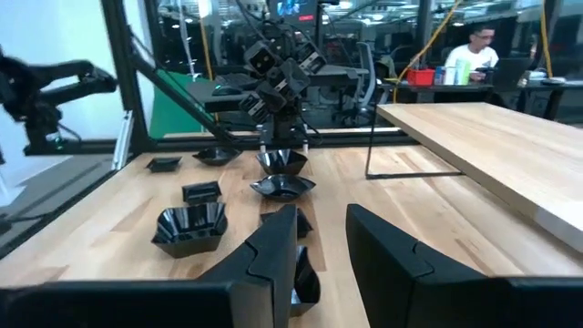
- A crop window starts centred on the image; to bring it closer to the glossy black dish at (x=191, y=229), should it slide left or right?
= left
- Was the camera aimed too far left to have the glossy black dish at (x=191, y=229) centred?
= no
